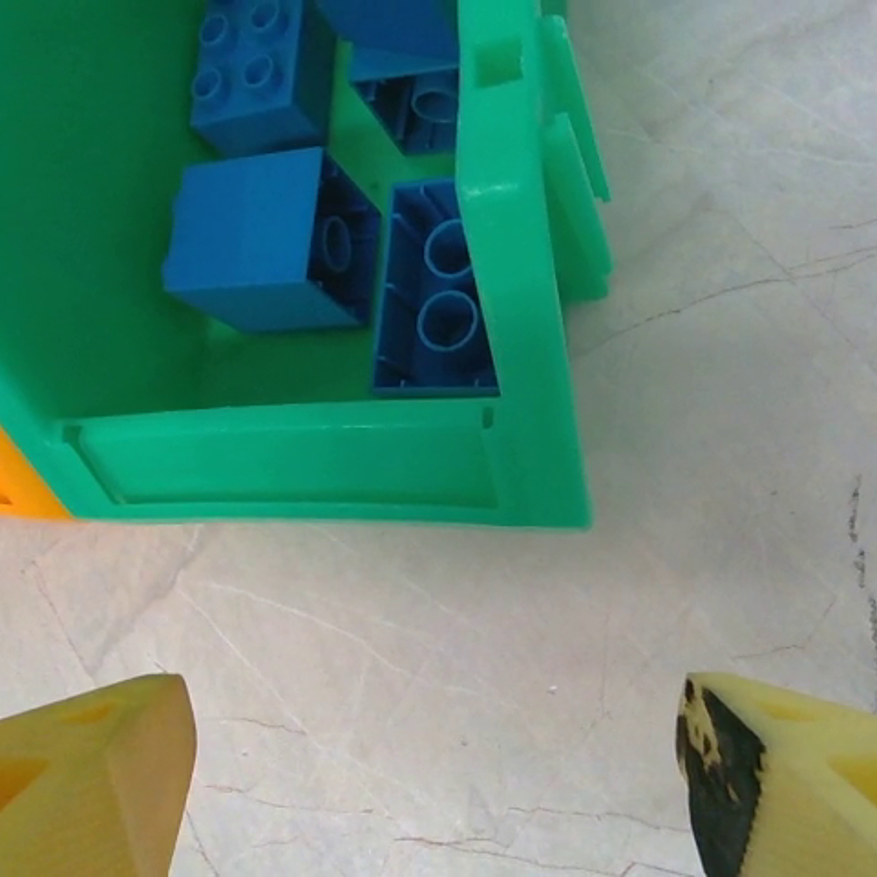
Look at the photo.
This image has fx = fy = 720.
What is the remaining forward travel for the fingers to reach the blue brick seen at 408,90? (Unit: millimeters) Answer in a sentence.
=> In the gripper's forward direction, the gap from the tips to the blue brick seen at 408,90 measures 118 millimeters.
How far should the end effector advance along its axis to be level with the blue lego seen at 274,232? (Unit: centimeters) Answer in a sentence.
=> Ignoring sideways offset, the blue lego seen at 274,232 is ahead of the fingertips along the tool axis by 9.3 centimeters.
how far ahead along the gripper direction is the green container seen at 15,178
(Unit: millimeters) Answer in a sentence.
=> Along the gripper's pointing direction, the green container seen at 15,178 lies ahead of the fingertips by 84 millimeters.
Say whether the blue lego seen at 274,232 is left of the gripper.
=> yes
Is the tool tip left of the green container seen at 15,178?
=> no
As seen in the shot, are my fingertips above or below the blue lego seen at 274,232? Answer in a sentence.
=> The fingertips appear below the blue lego seen at 274,232 in the shot.
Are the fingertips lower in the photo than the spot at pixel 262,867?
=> No.
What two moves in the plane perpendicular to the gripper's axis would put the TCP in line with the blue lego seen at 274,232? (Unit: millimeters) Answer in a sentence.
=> To center the blue lego seen at 274,232 on the tool axis, the gripper moves 34 millimeters left and 44 millimeters up.
